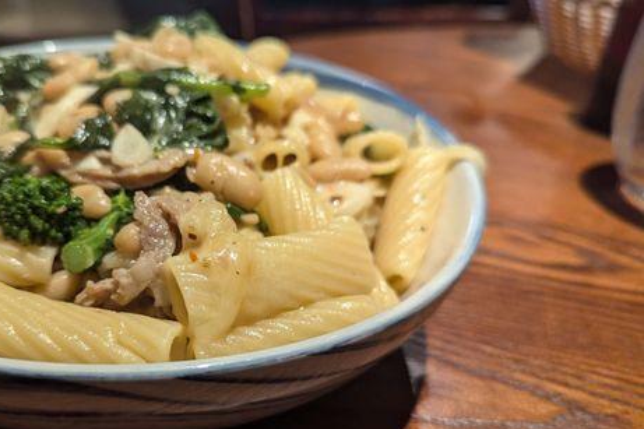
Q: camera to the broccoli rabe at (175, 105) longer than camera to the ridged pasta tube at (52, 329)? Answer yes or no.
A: Yes
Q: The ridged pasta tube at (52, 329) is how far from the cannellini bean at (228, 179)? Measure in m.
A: About 0.059 m
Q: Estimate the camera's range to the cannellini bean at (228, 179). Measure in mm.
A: About 241 mm
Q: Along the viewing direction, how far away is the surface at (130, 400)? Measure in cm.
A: About 19.0 cm
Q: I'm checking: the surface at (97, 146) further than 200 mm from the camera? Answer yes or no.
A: Yes
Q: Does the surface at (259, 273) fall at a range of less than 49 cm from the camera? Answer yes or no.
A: Yes
